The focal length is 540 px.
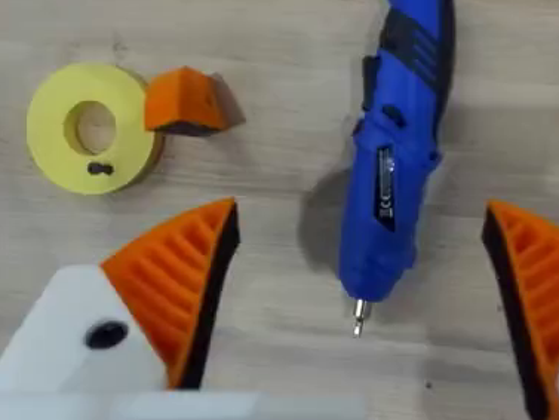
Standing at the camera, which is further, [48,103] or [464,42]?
[48,103]

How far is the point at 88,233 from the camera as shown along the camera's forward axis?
1.326 feet

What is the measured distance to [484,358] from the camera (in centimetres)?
36.1

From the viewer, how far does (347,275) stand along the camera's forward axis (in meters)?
0.335

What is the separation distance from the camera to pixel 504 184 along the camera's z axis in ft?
1.137

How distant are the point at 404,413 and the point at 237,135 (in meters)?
0.223

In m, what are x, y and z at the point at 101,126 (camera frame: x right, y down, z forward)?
(-0.122, -0.058, 0.393)

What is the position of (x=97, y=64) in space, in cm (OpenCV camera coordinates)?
(-12.1, -9.8, 37.5)

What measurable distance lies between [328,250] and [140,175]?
0.138 metres

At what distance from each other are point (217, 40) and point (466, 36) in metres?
0.168

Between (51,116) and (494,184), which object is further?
(51,116)

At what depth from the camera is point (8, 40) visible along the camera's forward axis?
1.317 ft

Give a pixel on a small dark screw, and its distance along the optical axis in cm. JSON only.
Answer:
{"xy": [97, 166], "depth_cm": 37.5}

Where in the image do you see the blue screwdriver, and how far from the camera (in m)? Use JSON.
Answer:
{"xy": [395, 159], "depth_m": 0.316}

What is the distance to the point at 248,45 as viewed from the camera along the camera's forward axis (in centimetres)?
37.0

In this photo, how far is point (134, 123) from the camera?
374mm

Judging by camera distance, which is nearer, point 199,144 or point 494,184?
point 494,184

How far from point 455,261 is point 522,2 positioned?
17.8 cm

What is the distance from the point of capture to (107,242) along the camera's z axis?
1.318 ft
